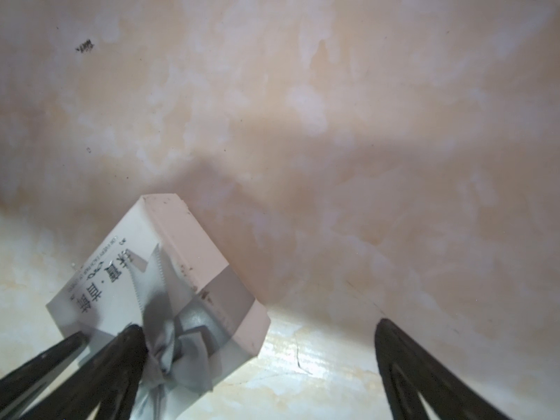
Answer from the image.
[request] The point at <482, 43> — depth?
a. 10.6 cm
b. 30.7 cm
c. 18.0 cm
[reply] a.
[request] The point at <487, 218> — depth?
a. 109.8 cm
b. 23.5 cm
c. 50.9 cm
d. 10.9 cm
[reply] d.
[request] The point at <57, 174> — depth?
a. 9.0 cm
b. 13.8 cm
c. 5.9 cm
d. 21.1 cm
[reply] b.
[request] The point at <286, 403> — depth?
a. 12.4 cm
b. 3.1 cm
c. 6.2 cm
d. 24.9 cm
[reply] a.
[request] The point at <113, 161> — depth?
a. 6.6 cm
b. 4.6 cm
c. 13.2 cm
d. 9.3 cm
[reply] c.
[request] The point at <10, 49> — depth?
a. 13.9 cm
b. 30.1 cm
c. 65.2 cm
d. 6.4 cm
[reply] a.
